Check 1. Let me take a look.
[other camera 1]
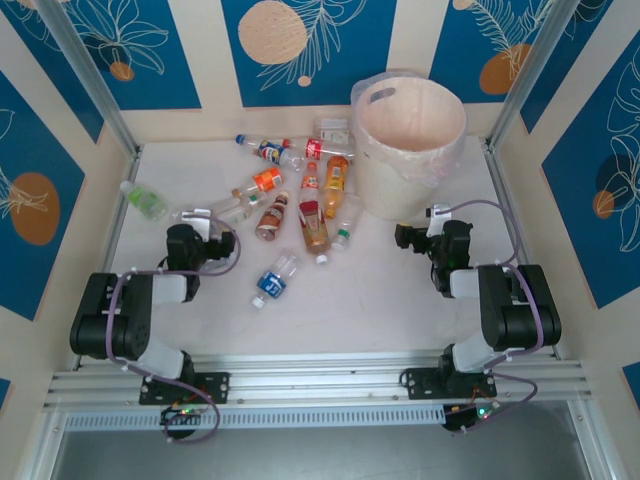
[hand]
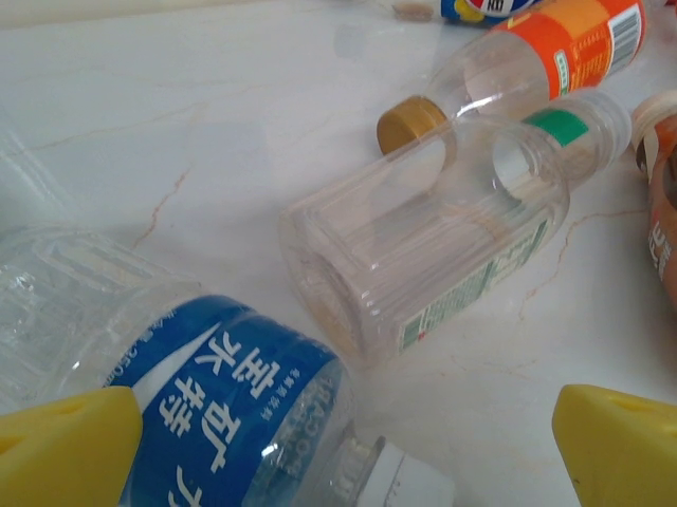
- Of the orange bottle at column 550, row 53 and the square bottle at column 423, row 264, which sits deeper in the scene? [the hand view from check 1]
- The orange bottle.
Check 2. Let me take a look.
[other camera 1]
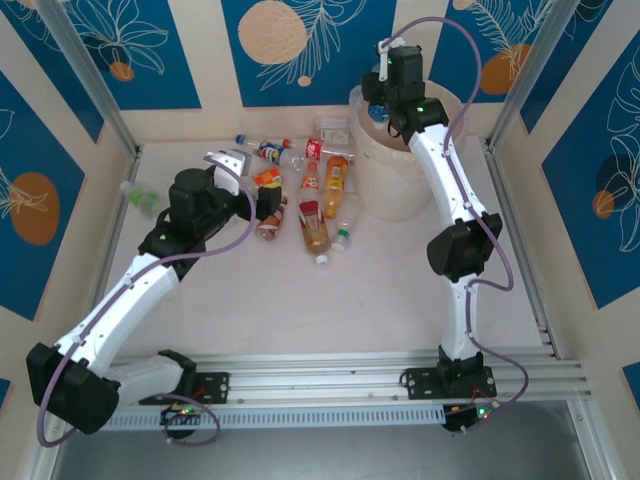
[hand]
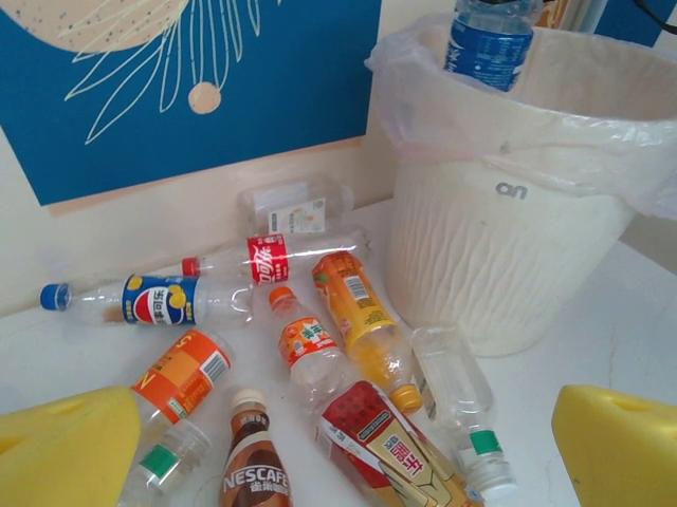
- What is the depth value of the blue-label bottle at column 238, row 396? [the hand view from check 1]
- 9.6 cm.
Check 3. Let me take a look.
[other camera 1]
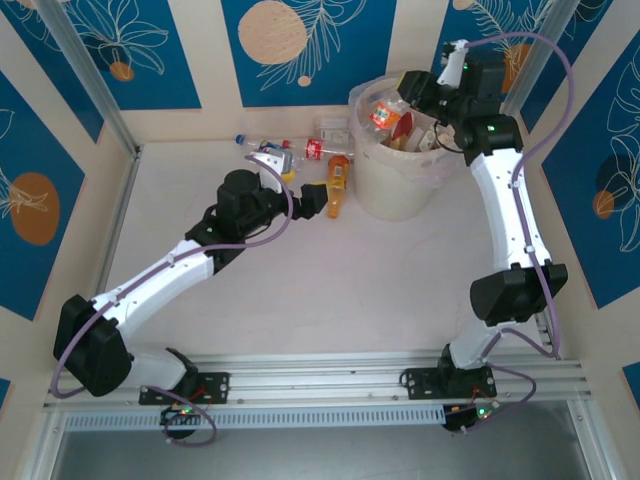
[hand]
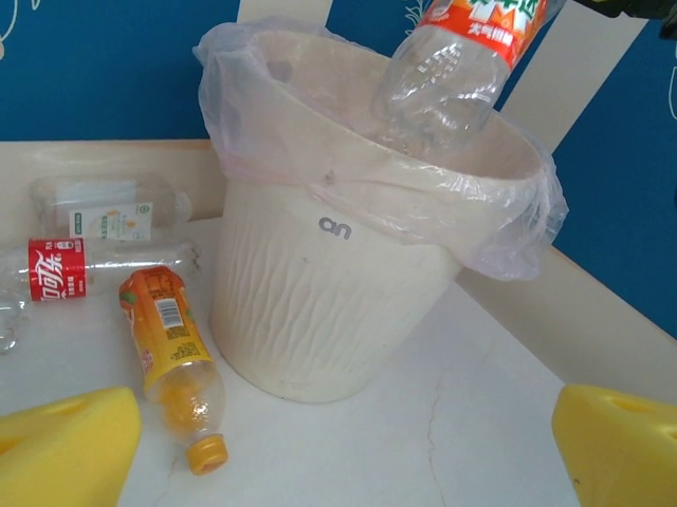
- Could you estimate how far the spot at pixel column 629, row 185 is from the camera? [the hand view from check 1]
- 21.3 cm.
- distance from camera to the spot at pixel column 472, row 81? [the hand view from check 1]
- 20.3 cm.
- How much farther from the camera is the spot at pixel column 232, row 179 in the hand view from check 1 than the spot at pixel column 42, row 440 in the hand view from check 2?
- 16.6 cm.
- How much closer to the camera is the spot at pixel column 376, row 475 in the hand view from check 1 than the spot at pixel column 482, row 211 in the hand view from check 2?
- 24.9 cm.
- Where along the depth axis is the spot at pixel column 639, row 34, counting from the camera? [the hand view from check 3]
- 53.1 cm.
